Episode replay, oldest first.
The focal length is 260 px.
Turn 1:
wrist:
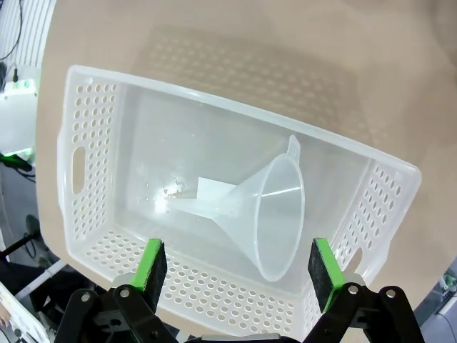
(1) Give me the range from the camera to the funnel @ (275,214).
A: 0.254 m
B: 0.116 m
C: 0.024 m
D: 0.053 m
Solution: A
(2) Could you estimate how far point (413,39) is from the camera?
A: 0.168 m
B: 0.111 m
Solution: A
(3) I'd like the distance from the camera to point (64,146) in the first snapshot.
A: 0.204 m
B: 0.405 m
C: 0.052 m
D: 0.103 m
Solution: A
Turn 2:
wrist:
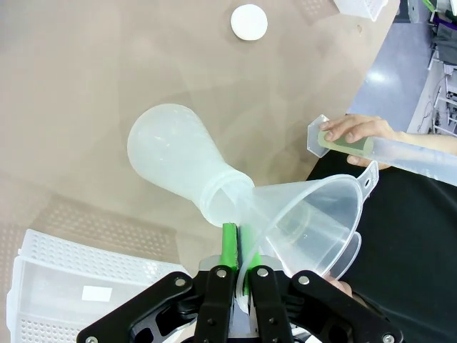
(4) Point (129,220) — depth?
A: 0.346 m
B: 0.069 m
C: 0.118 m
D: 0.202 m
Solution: A
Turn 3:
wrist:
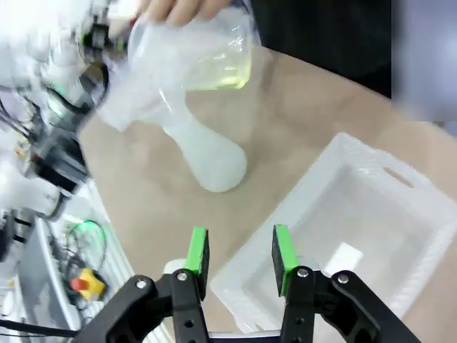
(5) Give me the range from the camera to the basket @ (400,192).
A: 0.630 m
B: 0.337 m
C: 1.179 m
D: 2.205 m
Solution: B
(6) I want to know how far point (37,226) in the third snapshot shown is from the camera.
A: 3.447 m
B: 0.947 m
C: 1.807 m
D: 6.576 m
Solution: B
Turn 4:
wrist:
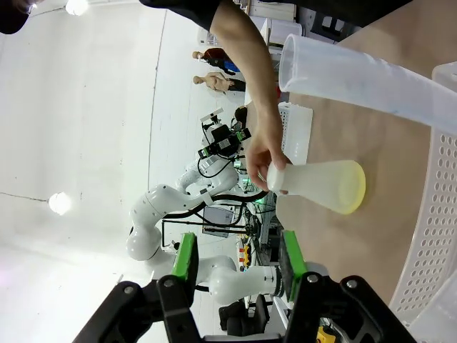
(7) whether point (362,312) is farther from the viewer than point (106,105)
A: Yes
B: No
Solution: B
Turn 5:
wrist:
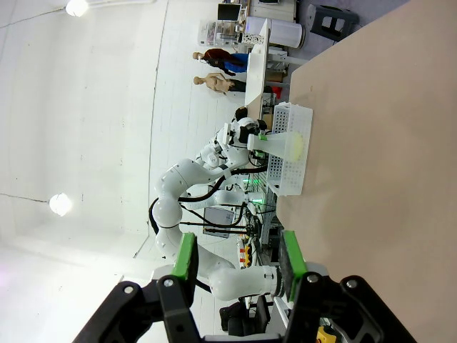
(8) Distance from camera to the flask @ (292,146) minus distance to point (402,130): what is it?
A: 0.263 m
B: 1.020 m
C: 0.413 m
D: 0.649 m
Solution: C
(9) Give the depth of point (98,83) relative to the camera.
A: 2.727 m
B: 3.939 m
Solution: B
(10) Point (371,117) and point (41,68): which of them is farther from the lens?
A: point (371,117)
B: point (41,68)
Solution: B
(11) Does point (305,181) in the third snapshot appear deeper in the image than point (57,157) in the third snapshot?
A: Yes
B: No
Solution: B
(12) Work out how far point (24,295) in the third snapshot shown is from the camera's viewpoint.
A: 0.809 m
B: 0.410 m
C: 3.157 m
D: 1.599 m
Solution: A
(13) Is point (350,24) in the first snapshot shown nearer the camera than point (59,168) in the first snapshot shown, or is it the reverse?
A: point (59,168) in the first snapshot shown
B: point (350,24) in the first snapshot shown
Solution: B
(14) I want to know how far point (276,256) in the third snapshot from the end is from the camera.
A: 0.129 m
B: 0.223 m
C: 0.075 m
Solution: A
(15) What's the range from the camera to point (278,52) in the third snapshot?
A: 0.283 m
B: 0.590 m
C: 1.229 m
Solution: B
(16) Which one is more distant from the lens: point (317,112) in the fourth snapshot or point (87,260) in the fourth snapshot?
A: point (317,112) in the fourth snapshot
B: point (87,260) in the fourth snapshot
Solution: B
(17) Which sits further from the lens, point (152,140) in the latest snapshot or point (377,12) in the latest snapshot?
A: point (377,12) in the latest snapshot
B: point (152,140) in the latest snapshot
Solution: B
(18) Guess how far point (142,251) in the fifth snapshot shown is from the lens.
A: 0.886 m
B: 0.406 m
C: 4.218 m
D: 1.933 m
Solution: C
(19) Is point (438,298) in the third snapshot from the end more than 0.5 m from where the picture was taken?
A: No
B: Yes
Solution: A
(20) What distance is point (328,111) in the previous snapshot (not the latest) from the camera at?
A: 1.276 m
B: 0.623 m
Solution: B
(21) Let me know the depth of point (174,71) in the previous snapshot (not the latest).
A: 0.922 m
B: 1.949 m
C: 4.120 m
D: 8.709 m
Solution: C
